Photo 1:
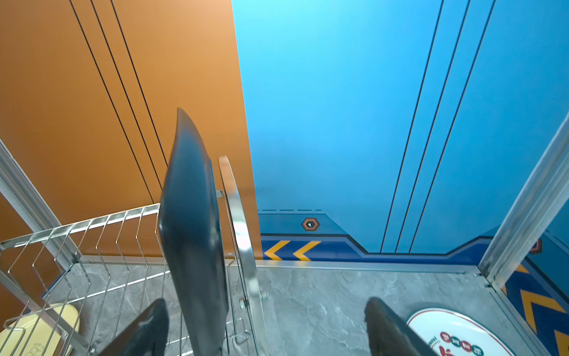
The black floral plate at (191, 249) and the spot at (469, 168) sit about 23.0 in from each other.
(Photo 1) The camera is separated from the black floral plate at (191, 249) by 4.5 in.
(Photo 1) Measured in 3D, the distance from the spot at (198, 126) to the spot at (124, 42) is 7.2 in.
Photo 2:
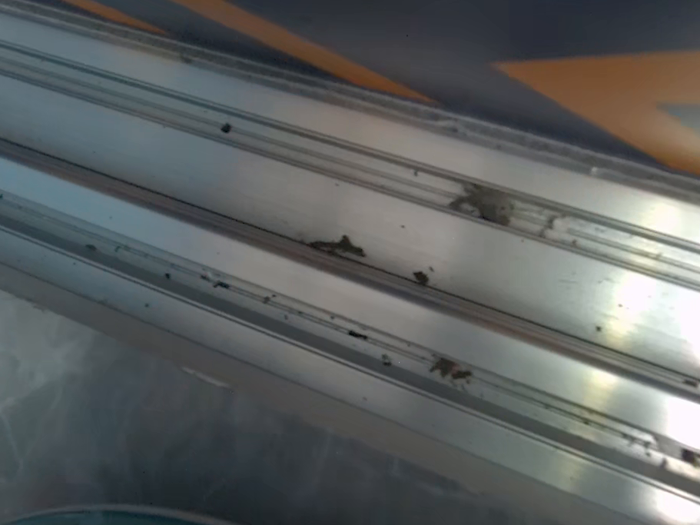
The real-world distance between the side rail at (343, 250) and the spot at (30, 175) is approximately 3.4 in.
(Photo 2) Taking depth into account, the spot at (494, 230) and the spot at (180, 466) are 3.5 in apart.
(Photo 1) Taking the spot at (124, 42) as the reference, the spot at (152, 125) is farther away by 3.2 in.
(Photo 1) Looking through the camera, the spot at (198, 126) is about 18.5 in away.
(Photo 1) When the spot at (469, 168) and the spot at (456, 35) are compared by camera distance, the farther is the spot at (469, 168).
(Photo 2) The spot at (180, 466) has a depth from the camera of 4.6 in.
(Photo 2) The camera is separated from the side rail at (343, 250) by 5.0 in.
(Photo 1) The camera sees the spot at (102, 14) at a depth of 14.5 in.
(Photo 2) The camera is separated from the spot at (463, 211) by 4.7 in.
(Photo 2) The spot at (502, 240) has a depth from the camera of 4.6 in.
